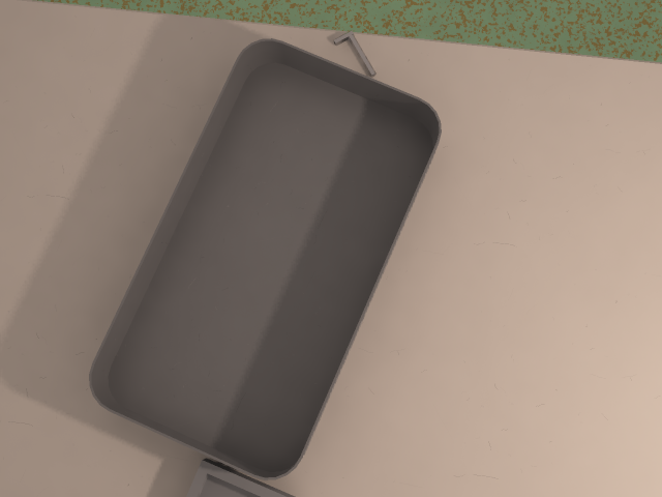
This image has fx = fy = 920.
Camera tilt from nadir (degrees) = 9°
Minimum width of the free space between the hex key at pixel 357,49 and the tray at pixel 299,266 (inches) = 0.5 inches
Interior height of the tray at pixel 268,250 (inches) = 1.6 inches
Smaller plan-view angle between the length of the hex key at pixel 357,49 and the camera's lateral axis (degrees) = 61°
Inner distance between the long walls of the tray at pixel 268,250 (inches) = 5.5 inches
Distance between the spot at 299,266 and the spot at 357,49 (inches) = 6.2 inches
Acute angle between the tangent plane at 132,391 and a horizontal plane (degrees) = 0°
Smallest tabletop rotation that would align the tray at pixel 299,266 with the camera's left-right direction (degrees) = 66°
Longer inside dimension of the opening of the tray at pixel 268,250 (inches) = 10.2 inches
